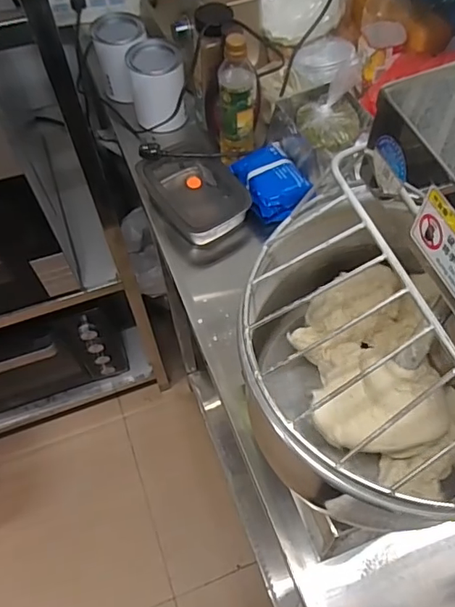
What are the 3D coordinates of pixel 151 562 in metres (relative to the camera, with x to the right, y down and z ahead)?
(-0.199, 0.681, 1.319)

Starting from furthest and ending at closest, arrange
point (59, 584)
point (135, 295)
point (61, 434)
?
point (61, 434) → point (59, 584) → point (135, 295)

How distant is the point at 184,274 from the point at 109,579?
36.71 inches

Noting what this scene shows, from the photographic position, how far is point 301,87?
3.079 feet

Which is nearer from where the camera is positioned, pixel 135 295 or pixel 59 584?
pixel 135 295

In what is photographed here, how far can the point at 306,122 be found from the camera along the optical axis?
2.816 ft

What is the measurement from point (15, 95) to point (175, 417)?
2.972 ft

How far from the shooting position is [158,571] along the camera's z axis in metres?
1.303

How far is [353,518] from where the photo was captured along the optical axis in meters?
0.448

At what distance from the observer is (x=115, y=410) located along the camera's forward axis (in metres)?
1.503

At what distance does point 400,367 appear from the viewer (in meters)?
0.473

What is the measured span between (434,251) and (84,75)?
1069mm

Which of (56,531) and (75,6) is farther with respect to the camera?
(56,531)

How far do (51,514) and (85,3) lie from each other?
127.9 cm

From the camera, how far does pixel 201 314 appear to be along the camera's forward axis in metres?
0.786

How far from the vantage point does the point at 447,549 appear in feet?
1.939

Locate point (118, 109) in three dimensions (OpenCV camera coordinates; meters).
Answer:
(-0.214, -0.382, 1.018)

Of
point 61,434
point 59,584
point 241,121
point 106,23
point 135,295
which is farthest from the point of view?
point 61,434

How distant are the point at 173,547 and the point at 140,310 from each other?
0.660 meters

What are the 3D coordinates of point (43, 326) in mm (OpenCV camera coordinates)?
(-403, 51, 1123)

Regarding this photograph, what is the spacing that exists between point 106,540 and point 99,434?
0.285 m

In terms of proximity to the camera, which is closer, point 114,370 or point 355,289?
point 355,289

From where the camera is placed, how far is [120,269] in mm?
1020
